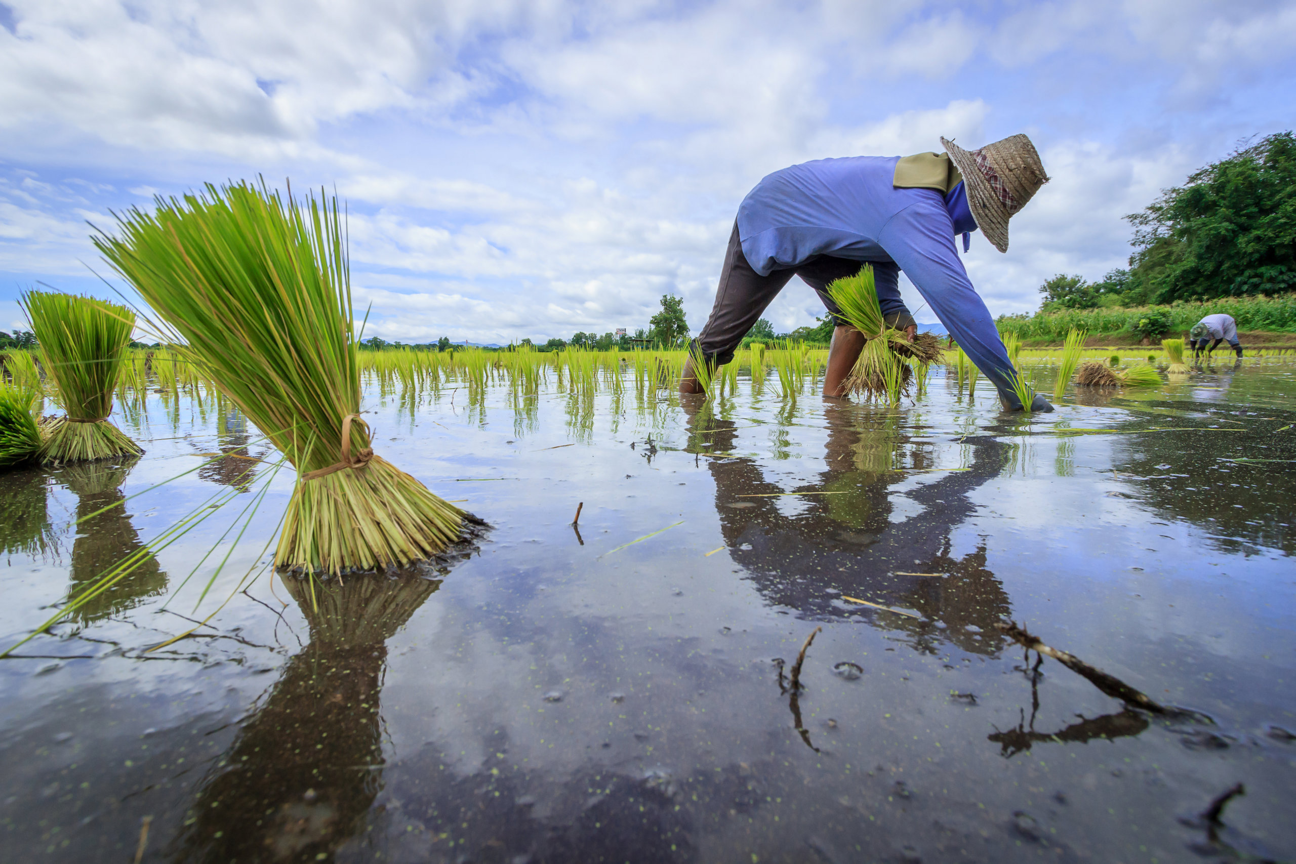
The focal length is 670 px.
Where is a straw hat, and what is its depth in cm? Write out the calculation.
Location: (998, 181)
Opposite edges: (996, 248), (1003, 139)
Apparent size = √((1003 - 996)² + (248 - 139)²) = 109 px
Real size ≈ 25.9 cm
Distance from the camera = focal length × real size / apparent size = 670 × 25.9 / 109 = 159.2 cm
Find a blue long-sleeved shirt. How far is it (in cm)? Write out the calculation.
Location: (875, 235)
Opposite edges: (761, 180), (1015, 374)
Apparent size = √((1015 - 761)² + (374 - 180)²) = 320 px
Real size ≈ 83.2 cm
Distance from the camera = focal length × real size / apparent size = 670 × 83.2 / 320 = 174.2 cm
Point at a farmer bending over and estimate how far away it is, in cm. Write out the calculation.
Location: (879, 236)
Opposite edges: (718, 288), (1047, 179)
Apparent size = √((1047 - 718)² + (288 - 179)²) = 347 px
Real size ≈ 90.4 cm
Distance from the camera = focal length × real size / apparent size = 670 × 90.4 / 347 = 174.5 cm
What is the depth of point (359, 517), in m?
0.790
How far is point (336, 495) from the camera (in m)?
0.786
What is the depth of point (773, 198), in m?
1.977
